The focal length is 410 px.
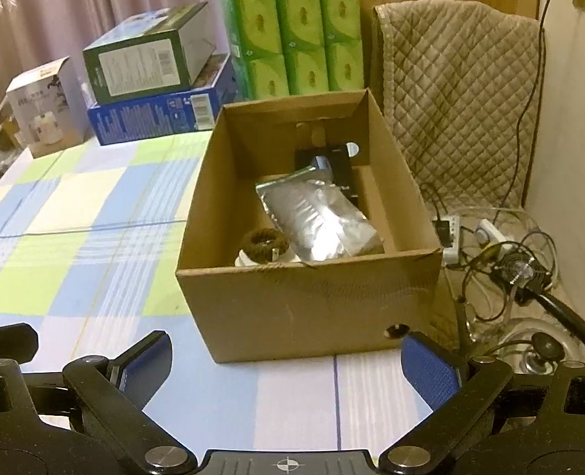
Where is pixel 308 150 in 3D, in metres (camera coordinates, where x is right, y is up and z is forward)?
(0.024, 0.129, 0.609)

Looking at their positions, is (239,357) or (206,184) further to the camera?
(206,184)

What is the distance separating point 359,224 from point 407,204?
5.5 cm

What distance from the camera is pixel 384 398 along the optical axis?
1.169 ft

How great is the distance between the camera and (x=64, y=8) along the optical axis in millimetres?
1439

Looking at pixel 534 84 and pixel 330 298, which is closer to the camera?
pixel 330 298

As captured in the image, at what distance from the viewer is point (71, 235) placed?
23.49 inches

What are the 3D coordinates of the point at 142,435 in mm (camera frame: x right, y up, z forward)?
(-25, -34, 62)

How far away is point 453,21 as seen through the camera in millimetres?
760

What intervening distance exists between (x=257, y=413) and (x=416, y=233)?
0.229m

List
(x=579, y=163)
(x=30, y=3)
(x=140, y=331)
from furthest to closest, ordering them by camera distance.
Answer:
1. (x=30, y=3)
2. (x=579, y=163)
3. (x=140, y=331)

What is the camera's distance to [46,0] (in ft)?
4.585

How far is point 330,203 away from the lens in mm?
449

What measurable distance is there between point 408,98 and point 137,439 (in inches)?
35.80

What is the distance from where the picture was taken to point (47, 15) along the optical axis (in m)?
1.446

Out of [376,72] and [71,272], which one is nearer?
[71,272]

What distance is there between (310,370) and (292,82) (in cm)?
56.6

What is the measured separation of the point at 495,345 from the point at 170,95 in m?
0.713

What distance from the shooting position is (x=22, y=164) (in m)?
0.808

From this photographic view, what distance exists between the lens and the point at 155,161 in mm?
731

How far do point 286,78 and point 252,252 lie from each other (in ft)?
1.523

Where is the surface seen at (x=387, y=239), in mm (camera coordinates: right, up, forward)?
(121, -2, 516)

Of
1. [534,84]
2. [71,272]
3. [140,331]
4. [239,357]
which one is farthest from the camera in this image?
[534,84]
